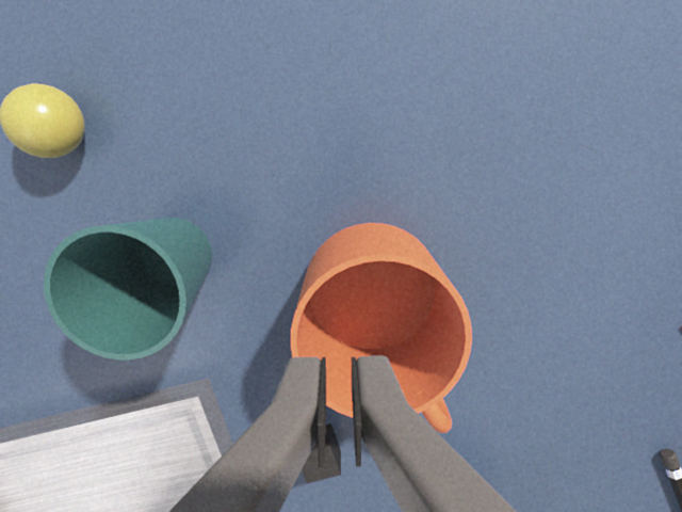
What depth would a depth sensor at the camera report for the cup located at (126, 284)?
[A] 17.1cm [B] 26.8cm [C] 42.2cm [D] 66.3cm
B
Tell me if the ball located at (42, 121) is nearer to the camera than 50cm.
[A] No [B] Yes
B
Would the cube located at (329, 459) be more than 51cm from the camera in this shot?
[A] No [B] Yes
A
